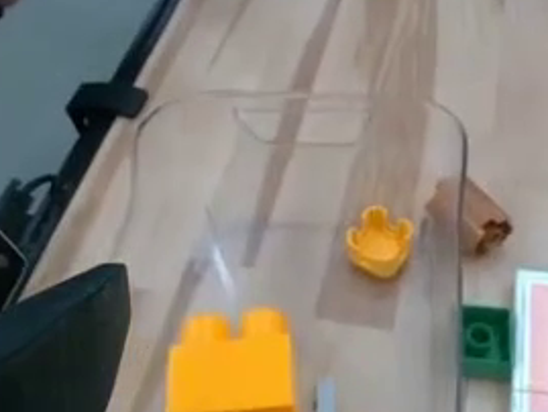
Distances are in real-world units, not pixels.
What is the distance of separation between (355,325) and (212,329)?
8.3 cm

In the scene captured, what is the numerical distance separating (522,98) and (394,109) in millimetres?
92

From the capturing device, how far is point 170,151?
48.3cm

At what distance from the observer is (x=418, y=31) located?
0.521 metres

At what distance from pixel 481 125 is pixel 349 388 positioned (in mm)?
209

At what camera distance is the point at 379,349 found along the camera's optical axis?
36.9cm

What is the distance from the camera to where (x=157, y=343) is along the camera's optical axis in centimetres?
39.3

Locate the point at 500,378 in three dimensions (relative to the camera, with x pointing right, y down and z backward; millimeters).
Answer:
(118, 89, -340)

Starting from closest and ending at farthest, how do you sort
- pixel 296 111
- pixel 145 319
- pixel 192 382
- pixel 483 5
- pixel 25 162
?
pixel 192 382 < pixel 145 319 < pixel 296 111 < pixel 483 5 < pixel 25 162

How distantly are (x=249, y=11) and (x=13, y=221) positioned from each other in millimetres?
269

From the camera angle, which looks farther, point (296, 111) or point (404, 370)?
point (296, 111)

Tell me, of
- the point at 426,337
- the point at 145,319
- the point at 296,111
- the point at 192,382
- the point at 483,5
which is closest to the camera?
the point at 192,382

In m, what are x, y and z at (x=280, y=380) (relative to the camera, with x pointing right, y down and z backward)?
(0.004, 0.086, -0.330)

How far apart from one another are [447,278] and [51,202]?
272 mm

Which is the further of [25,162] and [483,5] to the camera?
[25,162]

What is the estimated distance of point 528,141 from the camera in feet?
1.439

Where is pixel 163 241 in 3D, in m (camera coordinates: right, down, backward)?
(-0.071, 0.023, -0.436)

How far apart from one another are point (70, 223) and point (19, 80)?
1.540 m

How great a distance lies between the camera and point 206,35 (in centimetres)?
55.6

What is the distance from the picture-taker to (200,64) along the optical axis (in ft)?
1.757

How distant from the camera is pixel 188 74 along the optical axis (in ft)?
1.742

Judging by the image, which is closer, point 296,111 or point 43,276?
point 43,276

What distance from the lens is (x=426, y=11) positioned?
535 millimetres
